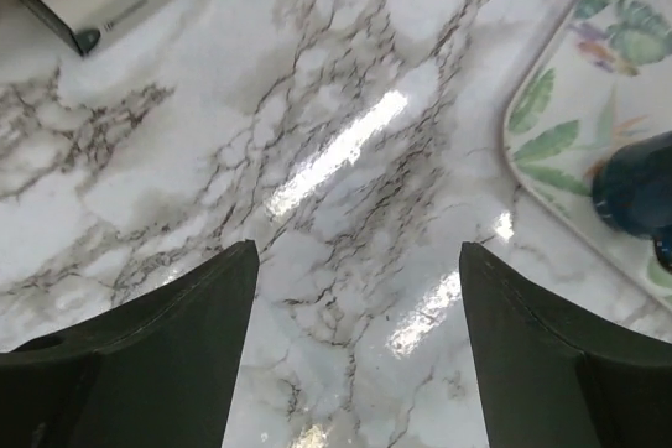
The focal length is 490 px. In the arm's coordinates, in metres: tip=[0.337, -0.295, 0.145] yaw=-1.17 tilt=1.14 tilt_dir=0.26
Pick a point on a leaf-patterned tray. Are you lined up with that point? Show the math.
Leaf-patterned tray: at (618, 81)
Where the gripper would land if lowered vertically: (302, 280)
Gap right in the image ≈ 0.225 m
Gap up in the image ≈ 0.147 m
Image right, in the arm's axes = (cos(yaw), sin(yaw)) = (cos(-1.17), sin(-1.17)) = (0.390, -0.921)
Image up, in the arm's axes = (-sin(yaw), cos(yaw)) = (0.921, 0.390)
Move = gap right × image right + gap up × image up = 0.225 × (0.390, -0.921) + 0.147 × (0.921, 0.390) = (0.223, -0.150) m
Target = tip + move = (0.337, -0.295) + (0.223, -0.150) = (0.560, -0.445) m
Length of the move = √(0.223² + (-0.150)²) = 0.269 m
Lined up (within 0.02 m)? 0.269 ≥ 0.02, so no
